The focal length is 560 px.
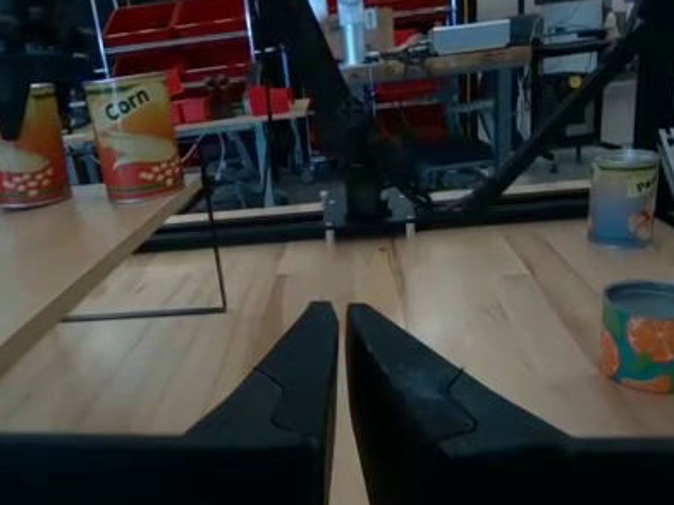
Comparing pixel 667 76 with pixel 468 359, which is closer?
pixel 468 359

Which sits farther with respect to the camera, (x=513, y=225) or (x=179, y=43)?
(x=179, y=43)

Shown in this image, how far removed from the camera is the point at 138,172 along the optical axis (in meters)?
0.44

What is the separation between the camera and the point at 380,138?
0.73m

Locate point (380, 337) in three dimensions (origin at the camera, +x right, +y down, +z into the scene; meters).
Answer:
(0.007, 0.013, 0.089)

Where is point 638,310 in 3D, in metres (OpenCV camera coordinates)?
(0.212, 0.040, 0.407)

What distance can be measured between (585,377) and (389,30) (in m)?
2.68

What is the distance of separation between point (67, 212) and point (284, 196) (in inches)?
118.26

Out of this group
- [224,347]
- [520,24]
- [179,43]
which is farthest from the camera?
[179,43]

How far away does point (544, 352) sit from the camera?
0.46 m

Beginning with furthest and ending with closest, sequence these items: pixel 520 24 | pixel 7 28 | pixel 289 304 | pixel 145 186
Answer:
pixel 520 24 → pixel 289 304 → pixel 145 186 → pixel 7 28

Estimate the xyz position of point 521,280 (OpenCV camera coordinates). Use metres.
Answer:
(0.191, 0.029, 0.595)

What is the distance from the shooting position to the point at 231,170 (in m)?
3.52

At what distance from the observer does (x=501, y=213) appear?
0.77 m

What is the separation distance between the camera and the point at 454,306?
551mm

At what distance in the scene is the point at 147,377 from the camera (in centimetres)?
47.3

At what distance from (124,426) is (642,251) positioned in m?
0.57

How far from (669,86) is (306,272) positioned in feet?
1.65

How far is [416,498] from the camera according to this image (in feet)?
0.23

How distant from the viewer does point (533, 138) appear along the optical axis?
748 millimetres

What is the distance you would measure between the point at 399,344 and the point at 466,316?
460 millimetres

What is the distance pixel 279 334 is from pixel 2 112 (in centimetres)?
30.1

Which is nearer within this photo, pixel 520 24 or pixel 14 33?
pixel 14 33
